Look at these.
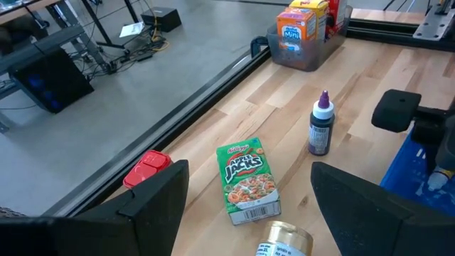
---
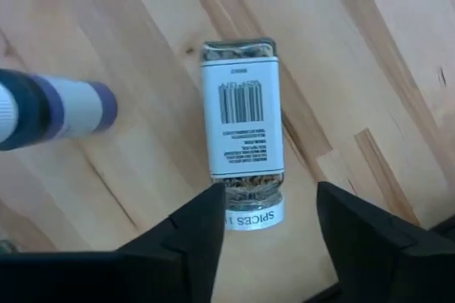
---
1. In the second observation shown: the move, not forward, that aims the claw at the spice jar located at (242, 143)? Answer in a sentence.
Shift 0.6 inches to the left and 0.2 inches up.
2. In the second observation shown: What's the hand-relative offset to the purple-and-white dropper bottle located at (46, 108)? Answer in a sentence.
It's 4.0 inches to the left, 1.2 inches up and 1.0 inches forward.
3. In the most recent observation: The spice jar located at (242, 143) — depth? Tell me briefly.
Looks like 5.9 inches.
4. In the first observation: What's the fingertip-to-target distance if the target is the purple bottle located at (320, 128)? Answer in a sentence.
The fingertips are 10.1 inches from the purple bottle located at (320, 128).
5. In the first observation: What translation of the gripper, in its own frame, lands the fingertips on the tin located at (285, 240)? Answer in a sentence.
Travel 2.0 inches to the right, 5.6 inches down and 3.8 inches forward.
